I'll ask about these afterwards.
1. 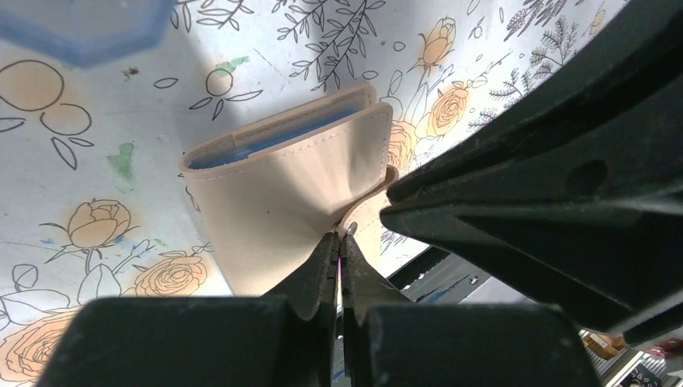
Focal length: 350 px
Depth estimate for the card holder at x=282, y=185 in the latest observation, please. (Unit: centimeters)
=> Close to 12.0 centimetres.
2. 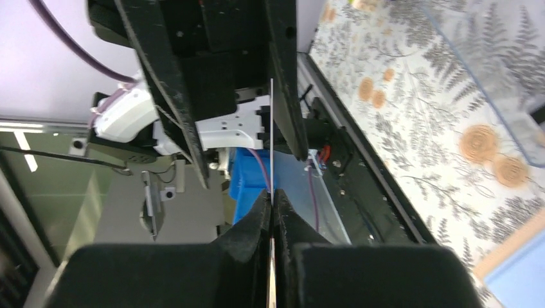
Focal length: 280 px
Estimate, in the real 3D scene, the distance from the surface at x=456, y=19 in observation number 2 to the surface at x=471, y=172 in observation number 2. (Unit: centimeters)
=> Around 17.4 centimetres, point to point.
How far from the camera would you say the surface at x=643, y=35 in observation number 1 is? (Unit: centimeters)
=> It's roughly 6.9 centimetres from the lens.
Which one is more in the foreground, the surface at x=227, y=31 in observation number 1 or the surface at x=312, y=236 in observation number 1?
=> Going with the surface at x=227, y=31 in observation number 1.
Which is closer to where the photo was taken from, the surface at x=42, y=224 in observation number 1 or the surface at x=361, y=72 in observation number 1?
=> Should be the surface at x=42, y=224 in observation number 1.
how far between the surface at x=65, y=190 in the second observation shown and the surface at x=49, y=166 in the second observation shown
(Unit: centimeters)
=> Best guess: 31.8 centimetres.
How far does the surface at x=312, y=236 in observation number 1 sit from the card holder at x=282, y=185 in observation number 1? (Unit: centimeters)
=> Estimated: 3.3 centimetres.
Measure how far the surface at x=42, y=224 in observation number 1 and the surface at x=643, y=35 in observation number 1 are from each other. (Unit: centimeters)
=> roughly 15.4 centimetres
